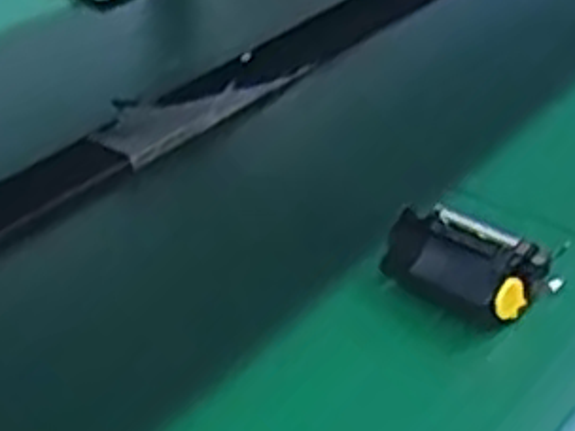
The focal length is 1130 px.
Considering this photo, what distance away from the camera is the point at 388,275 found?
572 millimetres

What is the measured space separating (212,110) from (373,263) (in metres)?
0.197

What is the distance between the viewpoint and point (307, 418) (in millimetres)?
511

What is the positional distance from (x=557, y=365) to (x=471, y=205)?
14.7 cm

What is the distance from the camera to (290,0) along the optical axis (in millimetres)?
1581

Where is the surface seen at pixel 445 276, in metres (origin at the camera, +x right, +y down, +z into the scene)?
(0.080, 0.031, 0.567)

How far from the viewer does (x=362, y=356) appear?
54.0 cm

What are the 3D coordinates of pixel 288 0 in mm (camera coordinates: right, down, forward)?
(1, -303, 1581)

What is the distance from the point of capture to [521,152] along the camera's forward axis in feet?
2.353

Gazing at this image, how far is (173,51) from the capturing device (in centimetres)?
123.1

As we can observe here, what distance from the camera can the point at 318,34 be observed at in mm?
809

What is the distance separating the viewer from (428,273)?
0.571 meters

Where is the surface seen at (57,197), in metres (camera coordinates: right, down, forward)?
(-0.133, -0.011, 0.664)

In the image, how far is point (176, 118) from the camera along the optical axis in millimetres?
708
